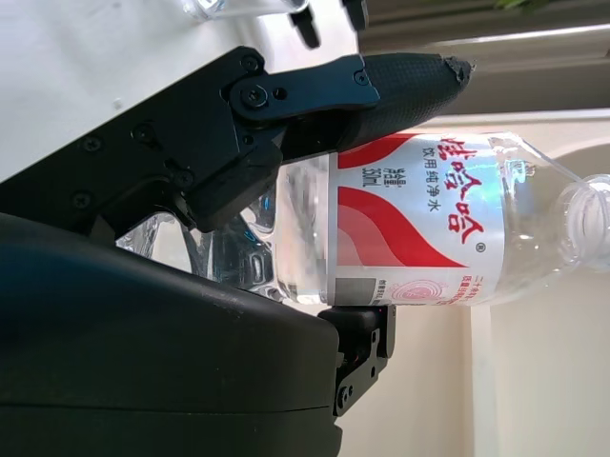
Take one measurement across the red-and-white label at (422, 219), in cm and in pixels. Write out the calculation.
Physical size ≈ 4.7 cm
Endpoints: (331, 219), (502, 219)
Apparent size = 502 - 331 = 171 px
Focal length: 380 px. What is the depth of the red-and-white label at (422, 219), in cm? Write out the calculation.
Distance = focal length · physical size / apparent size = 380 · 4.7 / 171 = 10.4 cm
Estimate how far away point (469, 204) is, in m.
0.102
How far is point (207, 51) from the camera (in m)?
0.304
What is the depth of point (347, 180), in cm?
10.2
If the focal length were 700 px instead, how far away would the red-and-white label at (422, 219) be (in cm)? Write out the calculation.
Distance = focal length · physical size / apparent size = 700 · 4.7 / 171 = 19.2 cm
